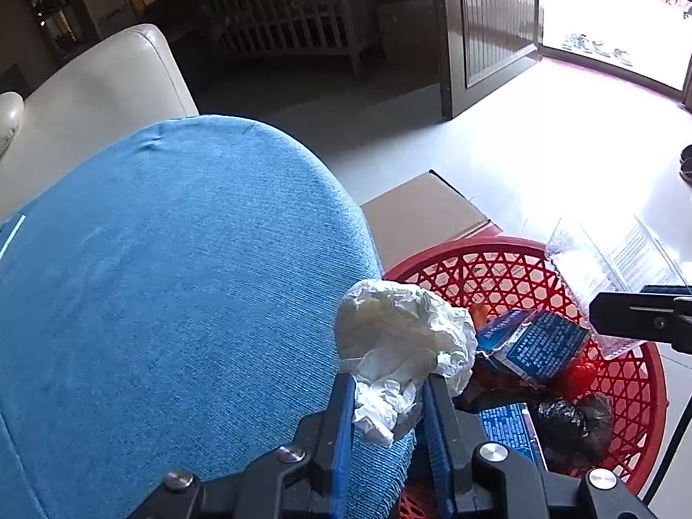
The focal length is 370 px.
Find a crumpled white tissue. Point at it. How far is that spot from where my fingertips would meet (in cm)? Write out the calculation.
Where the fingertips would meet: pixel (382, 386), depth ≈ 13.1 cm
Crumpled white tissue: pixel (405, 335), depth ≈ 12.3 cm
Ahead = object depth - fingertip depth = 12.3 - 13.1 = -0.8 cm
Right of the fingertips ≈ 0.8 cm
Down from the fingertips ≈ -2.0 cm
Distance = √(ahead² + right² + down²) = √((-0.8)² + 0.8² + (-2.0)²) = 2.3 cm
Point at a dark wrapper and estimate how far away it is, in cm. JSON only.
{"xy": [575, 424], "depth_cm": 23.5}
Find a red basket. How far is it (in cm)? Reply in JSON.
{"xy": [628, 395], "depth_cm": 22.9}
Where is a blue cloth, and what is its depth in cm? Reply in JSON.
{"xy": [147, 311], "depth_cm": 23.7}
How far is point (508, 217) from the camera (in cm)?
103.3
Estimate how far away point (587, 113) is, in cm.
131.6
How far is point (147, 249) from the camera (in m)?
0.277
